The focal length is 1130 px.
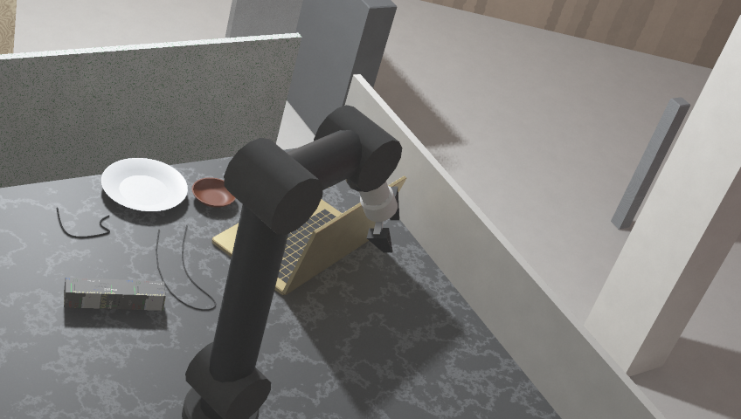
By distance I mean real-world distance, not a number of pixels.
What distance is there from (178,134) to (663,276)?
64.31 inches

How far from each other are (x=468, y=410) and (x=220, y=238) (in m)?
0.641

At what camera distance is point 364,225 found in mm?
2422

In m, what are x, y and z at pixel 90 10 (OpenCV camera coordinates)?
(-1.201, -0.856, 4.830)

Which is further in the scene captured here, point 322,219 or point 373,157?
point 322,219

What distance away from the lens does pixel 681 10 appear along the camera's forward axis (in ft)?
18.698

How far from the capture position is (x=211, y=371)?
6.324ft

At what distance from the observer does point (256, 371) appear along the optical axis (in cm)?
194.6

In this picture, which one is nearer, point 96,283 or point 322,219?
point 96,283

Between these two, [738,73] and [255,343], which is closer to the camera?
[255,343]

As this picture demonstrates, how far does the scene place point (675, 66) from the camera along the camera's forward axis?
581.7 cm

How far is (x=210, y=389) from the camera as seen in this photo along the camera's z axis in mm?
1928

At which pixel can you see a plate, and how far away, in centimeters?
(144, 184), 248.9 centimeters

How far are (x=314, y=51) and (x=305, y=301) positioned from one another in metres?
2.235

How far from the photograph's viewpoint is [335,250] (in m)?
2.386

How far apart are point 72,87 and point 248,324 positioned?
3.542 ft

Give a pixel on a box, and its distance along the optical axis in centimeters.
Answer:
(114, 294), 215.2 centimeters

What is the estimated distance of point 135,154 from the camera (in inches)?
113.84

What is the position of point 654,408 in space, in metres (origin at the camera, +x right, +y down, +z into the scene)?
(0.516, 0.362, 2.048)
